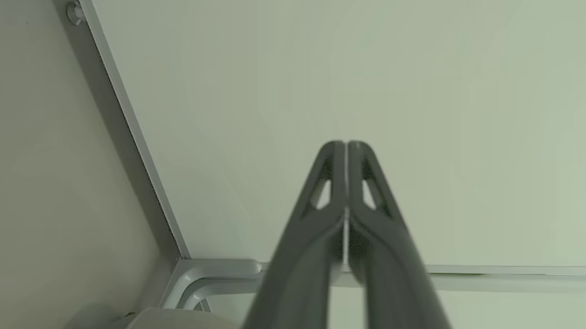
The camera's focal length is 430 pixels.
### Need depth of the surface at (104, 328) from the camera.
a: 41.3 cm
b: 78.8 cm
b

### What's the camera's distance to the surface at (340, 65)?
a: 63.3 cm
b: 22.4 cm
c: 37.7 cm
a

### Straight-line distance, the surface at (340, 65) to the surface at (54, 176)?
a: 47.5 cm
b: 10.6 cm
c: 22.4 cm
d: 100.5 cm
a

